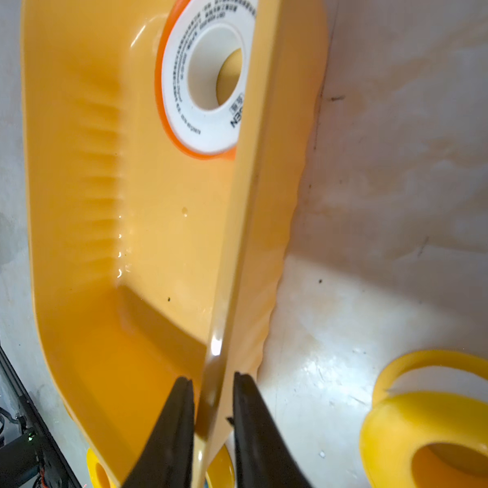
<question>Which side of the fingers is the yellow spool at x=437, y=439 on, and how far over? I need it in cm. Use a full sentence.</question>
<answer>Taken left-right from the claw, the yellow spool at x=437, y=439 is located 7 centimetres right.</answer>
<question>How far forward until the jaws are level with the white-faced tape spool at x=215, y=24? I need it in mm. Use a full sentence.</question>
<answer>The remaining forward travel before the fingers are even with the white-faced tape spool at x=215, y=24 is 86 millimetres.</answer>
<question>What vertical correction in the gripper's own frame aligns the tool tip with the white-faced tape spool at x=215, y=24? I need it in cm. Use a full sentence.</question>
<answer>The up/down move of the end effector in its own frame that lines it up with the white-faced tape spool at x=215, y=24 is 11 centimetres up.</answer>
